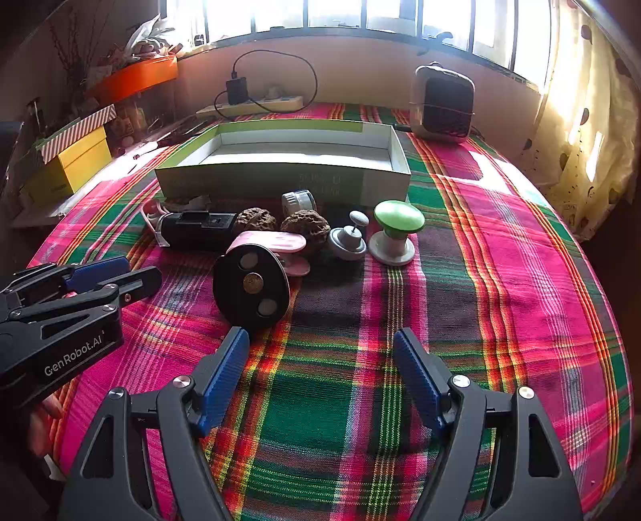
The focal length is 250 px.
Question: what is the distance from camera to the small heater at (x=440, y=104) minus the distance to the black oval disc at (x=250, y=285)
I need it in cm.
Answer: Roughly 17.1 cm.

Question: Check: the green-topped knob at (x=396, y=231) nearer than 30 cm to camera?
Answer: Yep.

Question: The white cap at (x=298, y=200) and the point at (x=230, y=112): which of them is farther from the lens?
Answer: The point at (x=230, y=112).

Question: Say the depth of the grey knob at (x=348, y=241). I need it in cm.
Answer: Roughly 15.1 cm.

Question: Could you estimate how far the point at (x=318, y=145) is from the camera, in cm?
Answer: Roughly 29.4 cm.

